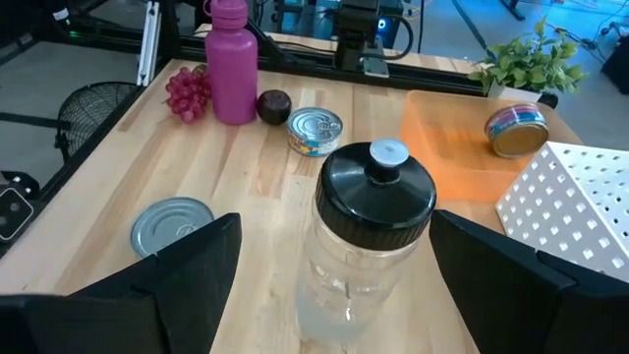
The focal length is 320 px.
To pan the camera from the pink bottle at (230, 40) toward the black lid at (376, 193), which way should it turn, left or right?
Right.
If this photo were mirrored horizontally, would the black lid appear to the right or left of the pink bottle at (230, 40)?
Left.
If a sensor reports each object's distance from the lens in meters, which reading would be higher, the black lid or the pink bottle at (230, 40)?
The pink bottle.
